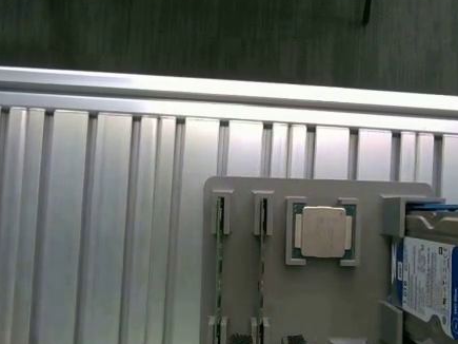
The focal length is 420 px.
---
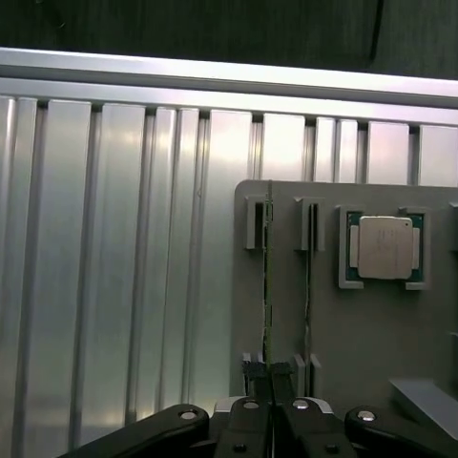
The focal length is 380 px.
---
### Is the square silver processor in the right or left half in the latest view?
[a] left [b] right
[b]

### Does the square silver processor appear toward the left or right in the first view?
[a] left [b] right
[b]

